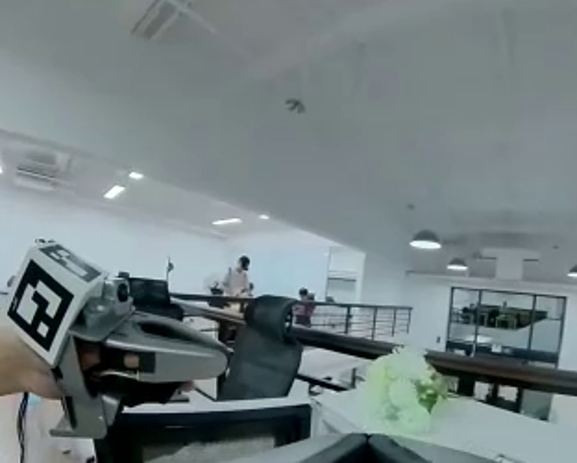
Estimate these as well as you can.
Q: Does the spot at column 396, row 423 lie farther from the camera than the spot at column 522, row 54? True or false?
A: false
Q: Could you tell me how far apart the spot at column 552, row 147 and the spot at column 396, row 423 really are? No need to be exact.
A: about 4.6 m
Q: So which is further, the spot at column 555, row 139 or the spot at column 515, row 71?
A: the spot at column 555, row 139
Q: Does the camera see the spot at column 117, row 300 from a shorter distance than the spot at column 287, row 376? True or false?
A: true
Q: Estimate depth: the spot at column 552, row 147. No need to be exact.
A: about 2.9 m
